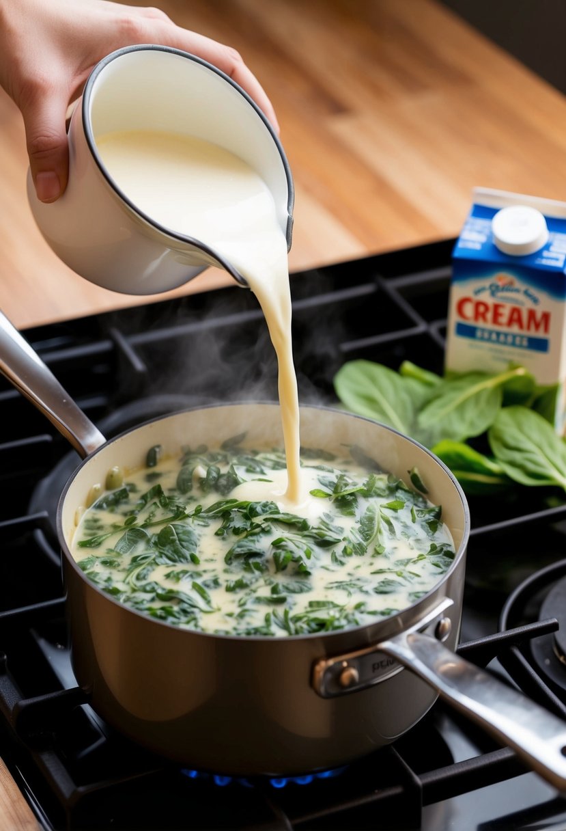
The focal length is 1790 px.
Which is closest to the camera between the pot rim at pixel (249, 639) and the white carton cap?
the pot rim
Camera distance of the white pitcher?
100.9 cm
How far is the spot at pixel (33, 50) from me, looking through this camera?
104.2 cm
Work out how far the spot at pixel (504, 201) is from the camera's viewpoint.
117.2 cm
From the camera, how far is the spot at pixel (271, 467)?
105.3 cm
